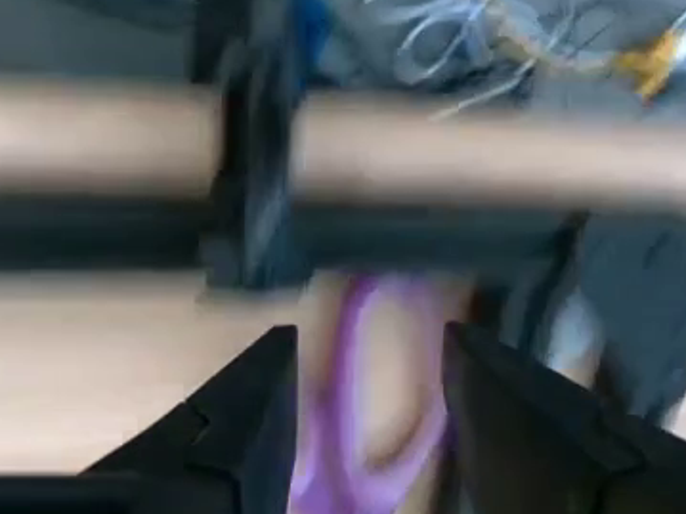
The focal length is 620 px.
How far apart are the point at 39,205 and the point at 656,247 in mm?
179

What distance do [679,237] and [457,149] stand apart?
0.082m

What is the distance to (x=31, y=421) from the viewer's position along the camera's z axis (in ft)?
0.577

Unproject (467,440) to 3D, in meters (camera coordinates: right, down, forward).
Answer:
(0.018, 0.027, 0.093)

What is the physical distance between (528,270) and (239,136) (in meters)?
0.099

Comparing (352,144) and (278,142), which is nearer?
(278,142)

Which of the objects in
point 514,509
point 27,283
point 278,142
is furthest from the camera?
point 27,283

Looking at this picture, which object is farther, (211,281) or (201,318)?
(201,318)

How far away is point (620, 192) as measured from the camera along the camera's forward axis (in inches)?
7.72

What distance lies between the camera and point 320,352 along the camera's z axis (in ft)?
0.627

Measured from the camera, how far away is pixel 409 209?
16.9 cm

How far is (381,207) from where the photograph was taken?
16.6 cm

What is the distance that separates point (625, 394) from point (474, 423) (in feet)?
0.524

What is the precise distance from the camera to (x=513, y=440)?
3.07 inches

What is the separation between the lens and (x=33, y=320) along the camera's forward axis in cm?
16.4

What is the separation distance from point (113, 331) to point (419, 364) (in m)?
0.097

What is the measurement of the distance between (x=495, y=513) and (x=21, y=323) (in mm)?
135

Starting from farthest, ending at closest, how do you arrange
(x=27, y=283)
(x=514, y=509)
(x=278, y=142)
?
1. (x=27, y=283)
2. (x=278, y=142)
3. (x=514, y=509)

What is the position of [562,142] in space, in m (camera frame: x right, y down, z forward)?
(0.063, -0.033, 0.182)

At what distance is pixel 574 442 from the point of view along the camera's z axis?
6.6cm

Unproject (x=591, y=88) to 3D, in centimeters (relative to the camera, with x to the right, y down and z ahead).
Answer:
(7.6, -5.2, 19.1)

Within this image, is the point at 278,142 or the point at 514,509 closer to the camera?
the point at 514,509

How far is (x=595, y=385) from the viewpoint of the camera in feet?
0.725
